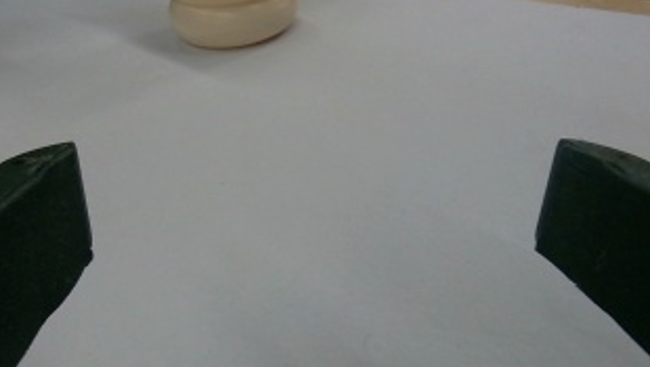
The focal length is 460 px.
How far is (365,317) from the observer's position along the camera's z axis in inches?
6.28

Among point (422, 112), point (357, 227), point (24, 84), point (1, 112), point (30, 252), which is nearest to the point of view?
point (30, 252)

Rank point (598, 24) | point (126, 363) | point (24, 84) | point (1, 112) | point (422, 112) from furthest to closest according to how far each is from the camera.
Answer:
point (598, 24), point (24, 84), point (1, 112), point (422, 112), point (126, 363)

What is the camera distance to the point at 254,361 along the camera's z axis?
14.7cm

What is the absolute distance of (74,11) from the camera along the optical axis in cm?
43.1

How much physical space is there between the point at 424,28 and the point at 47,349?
12.43 inches

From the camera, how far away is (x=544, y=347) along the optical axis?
0.150 m

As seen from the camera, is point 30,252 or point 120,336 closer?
point 30,252

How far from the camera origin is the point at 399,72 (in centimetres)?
29.7

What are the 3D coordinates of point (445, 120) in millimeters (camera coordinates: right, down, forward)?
(64, -34, 251)

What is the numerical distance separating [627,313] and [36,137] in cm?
28.7

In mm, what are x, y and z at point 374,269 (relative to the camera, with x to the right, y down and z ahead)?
(18, 32, 175)

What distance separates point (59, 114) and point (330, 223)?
0.198 metres

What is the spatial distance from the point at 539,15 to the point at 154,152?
0.990 ft

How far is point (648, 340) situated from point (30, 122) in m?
0.309

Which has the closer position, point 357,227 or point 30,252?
point 30,252

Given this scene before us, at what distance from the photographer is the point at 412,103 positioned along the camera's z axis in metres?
0.266

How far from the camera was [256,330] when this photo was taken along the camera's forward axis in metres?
0.156

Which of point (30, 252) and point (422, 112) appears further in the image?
point (422, 112)

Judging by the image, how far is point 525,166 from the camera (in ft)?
0.715

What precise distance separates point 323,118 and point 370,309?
0.127 metres

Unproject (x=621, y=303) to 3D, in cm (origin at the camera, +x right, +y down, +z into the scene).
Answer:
(4.4, 1.8, 7.3)

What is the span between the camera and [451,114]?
0.837 ft
